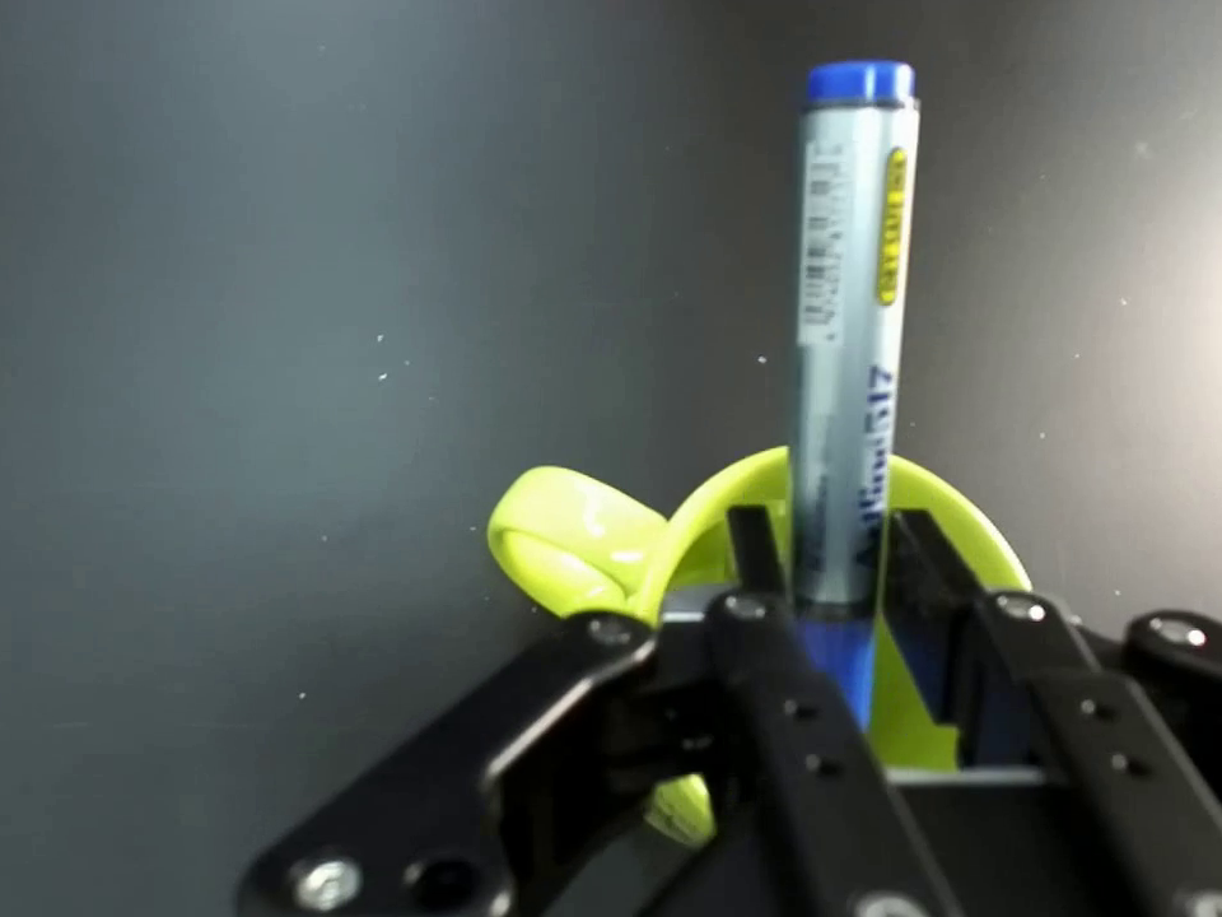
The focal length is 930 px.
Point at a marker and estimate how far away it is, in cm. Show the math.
Position in the image: (858, 129)
Endpoints: (798, 387), (895, 395)
Apparent size = √((895 - 798)² + (395 - 387)²) = 97 px
Physical size ≈ 1.6 cm
Distance = focal length × physical size / apparent size = 930 × 1.6 / 97 = 15.3 cm
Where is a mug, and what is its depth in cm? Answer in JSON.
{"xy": [592, 552], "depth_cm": 19.8}
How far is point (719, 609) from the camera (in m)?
0.127
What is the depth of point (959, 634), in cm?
13.3
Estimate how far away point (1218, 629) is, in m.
0.121
